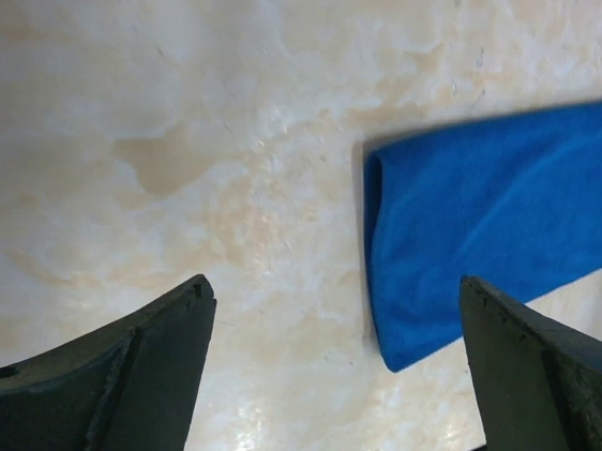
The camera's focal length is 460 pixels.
the blue towel at pixel (518, 200) left/right from fingers: 12.6 cm to the right
the blue towel at pixel (518, 200) forward distance from tips along the gripper's pointing direction: 13.8 cm
